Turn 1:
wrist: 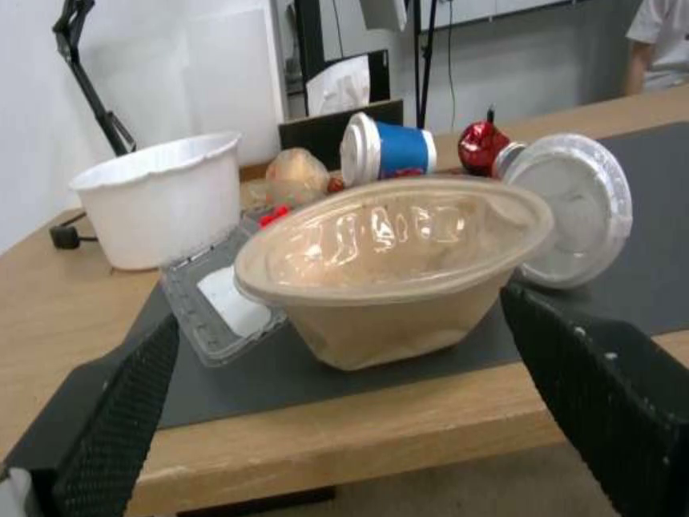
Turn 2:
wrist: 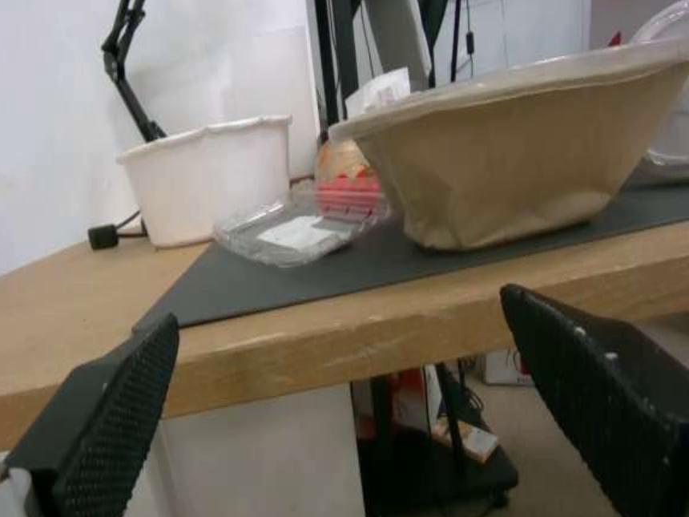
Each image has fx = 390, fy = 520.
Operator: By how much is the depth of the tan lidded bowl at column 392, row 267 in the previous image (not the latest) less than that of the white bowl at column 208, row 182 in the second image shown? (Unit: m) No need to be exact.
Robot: 0.11 m
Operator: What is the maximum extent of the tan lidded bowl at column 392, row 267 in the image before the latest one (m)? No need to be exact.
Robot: about 0.18 m
